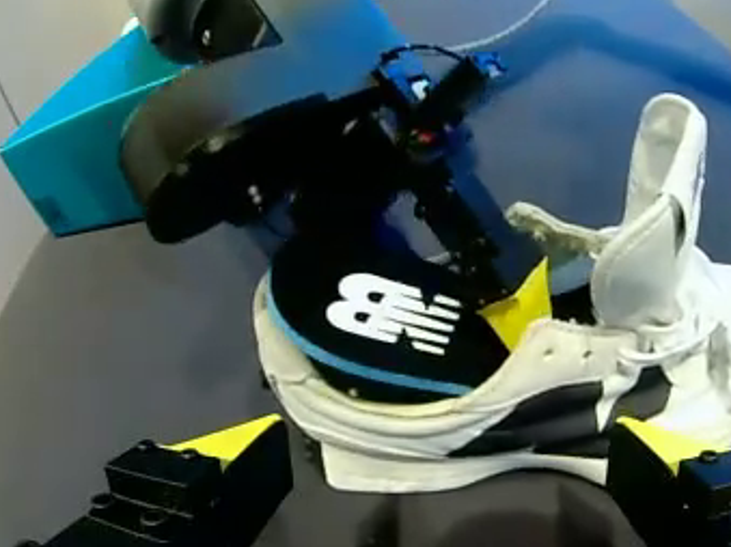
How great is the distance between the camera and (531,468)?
0.210 meters

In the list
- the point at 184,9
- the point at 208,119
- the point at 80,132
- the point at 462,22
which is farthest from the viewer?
the point at 462,22

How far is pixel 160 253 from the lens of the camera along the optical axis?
1.331 feet

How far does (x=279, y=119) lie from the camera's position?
11.8cm

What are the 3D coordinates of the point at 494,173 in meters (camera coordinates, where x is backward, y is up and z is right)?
(-0.368, 0.085, 0.108)

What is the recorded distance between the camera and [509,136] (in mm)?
399

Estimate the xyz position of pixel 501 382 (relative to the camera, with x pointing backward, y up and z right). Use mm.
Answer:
(-151, -39, 46)

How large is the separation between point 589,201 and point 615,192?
0.026m

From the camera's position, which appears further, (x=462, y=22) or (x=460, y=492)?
(x=462, y=22)

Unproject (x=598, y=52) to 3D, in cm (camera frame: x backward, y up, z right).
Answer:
(-49.4, 29.5, 29.8)

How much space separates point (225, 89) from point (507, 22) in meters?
0.656

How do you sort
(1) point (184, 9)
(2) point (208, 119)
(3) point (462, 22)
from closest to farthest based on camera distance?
(2) point (208, 119) → (1) point (184, 9) → (3) point (462, 22)

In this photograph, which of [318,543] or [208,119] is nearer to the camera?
[208,119]

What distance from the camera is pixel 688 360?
0.491ft

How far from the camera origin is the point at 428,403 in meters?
0.163

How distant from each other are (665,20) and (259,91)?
2.528ft

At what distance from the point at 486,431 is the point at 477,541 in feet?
0.256

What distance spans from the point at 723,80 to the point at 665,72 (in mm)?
84

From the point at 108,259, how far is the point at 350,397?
36.9 centimetres

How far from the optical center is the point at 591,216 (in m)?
0.311

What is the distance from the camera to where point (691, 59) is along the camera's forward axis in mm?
451

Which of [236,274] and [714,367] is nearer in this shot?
[714,367]

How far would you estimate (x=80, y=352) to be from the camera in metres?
0.348
